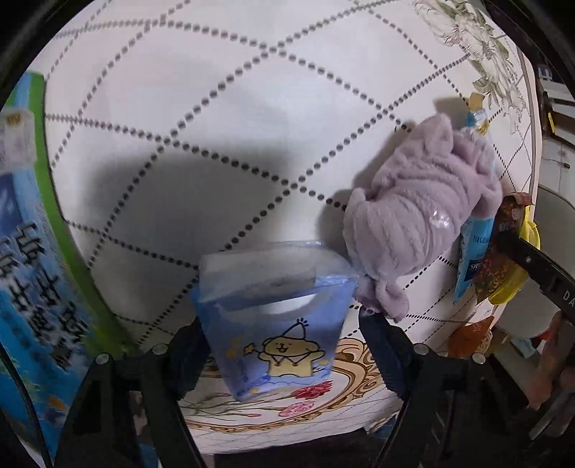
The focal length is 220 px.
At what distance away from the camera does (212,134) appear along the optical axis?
67mm

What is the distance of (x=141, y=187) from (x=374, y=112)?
9.6 centimetres

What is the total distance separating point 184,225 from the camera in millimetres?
79

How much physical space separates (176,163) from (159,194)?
14mm

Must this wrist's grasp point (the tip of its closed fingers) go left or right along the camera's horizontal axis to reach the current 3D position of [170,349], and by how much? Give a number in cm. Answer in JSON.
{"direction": "left", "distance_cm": 4.7}

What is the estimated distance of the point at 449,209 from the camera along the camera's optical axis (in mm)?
70

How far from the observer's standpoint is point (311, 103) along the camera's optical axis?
2.66 inches

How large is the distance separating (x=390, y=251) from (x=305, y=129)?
0.05 metres

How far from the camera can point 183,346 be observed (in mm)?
73

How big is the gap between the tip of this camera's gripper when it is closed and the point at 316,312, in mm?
49

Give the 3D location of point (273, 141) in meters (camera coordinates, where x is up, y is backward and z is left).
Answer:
(0.036, -0.072, 0.006)

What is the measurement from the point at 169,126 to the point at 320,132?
0.06 metres

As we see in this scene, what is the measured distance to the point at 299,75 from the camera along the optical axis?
0.06m

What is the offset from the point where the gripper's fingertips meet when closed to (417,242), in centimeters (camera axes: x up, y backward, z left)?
(3.5, 5.8, -4.8)

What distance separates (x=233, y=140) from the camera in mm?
70

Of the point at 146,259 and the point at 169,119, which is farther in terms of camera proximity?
the point at 146,259

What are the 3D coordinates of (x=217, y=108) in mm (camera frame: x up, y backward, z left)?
(46, -63, 25)

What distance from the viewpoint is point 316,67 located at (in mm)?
62

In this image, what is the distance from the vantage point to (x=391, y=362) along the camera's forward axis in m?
0.07

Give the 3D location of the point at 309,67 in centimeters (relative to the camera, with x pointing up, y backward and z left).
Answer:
(6.4, -6.2, -0.8)
